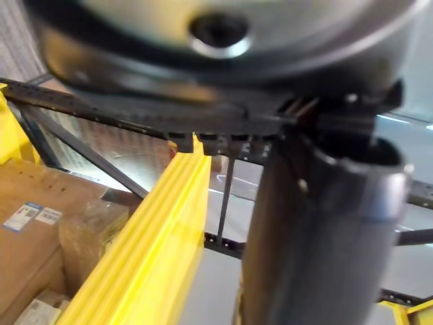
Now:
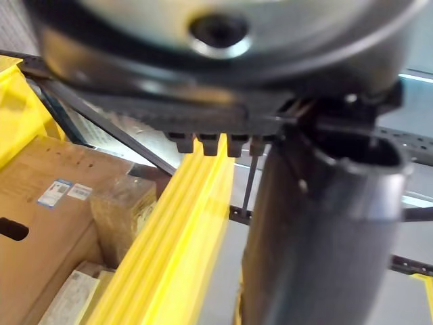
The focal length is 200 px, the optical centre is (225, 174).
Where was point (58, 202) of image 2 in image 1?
[25, 226]
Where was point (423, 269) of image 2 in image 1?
[391, 297]
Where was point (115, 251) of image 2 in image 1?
[80, 280]
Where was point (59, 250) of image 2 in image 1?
[20, 276]
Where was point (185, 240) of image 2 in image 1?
[149, 263]
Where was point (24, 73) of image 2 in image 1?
[6, 97]
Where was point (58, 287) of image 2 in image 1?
[17, 316]
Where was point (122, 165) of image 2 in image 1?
[95, 189]
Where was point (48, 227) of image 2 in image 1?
[11, 252]
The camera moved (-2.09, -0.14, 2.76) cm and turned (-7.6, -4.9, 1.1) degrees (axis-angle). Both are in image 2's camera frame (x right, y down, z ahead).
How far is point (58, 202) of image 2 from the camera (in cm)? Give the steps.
In image 1: (25, 226)
Lens distortion: small
Corrected for the turn = (25, 226) rotated by (7.6, 4.9, -1.1) degrees = (62, 199)
Disparity in x = 62 - 58 = 4 px, too small to triangulate
Depth by eye ~ 41.2 cm
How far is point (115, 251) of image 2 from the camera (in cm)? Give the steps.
In image 1: (80, 280)
Lens distortion: small
Corrected for the turn = (80, 280) rotated by (7.6, 4.9, -1.1) degrees = (113, 246)
Disparity in y = 246 - 251 = -5 px, too small to triangulate
Depth by eye ~ 41.7 cm
